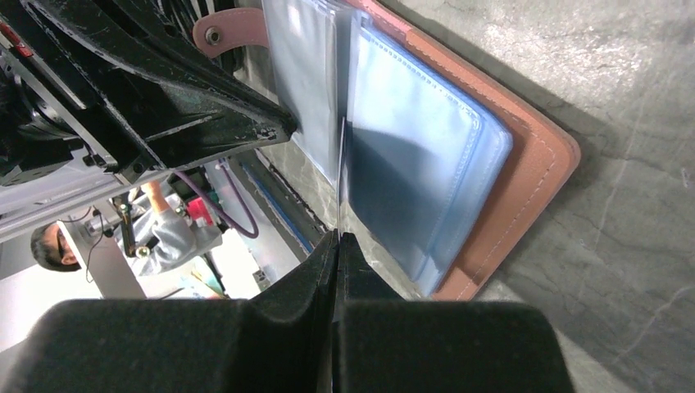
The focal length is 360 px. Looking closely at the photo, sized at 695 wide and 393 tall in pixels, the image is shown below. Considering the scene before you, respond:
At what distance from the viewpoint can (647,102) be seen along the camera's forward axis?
0.218ft

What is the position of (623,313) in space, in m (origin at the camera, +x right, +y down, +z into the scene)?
(0.069, 0.031, 0.091)

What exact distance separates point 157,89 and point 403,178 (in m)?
0.146

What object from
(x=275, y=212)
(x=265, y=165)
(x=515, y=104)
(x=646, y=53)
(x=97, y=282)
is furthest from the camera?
(x=97, y=282)

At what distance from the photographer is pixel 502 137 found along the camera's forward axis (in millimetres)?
84

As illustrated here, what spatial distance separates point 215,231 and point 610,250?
68.88 inches

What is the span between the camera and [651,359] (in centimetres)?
8.9

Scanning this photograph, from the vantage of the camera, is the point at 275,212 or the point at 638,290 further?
the point at 275,212

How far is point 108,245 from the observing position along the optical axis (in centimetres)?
94.5

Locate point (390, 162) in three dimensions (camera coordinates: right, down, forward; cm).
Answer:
(1.4, -1.2, 13.2)

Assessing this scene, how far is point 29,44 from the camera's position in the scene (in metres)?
0.156

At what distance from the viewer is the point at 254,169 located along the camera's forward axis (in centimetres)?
39.9

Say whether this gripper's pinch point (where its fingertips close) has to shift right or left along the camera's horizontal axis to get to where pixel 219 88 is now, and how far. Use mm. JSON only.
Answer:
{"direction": "left", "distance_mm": 64}

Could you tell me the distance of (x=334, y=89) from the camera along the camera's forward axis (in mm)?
143

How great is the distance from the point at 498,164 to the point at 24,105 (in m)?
0.261

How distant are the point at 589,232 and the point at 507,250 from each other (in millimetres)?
24

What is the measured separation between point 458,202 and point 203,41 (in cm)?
16.9

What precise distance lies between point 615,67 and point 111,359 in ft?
0.295

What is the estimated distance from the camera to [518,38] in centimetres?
8.2

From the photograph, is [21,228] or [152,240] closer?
[21,228]

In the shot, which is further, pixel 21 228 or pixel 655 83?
pixel 21 228

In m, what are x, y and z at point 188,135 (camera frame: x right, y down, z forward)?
(-0.097, -0.035, 0.207)

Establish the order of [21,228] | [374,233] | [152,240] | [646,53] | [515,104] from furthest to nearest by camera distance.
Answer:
[152,240] > [21,228] > [374,233] > [515,104] > [646,53]

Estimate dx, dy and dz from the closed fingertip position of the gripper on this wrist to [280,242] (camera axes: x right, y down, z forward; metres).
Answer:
(-0.087, 0.042, 0.301)

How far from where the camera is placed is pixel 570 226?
9.2 centimetres

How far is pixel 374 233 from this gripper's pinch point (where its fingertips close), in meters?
0.027

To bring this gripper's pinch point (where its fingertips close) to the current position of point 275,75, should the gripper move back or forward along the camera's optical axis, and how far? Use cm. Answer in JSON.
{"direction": "forward", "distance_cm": 3.7}
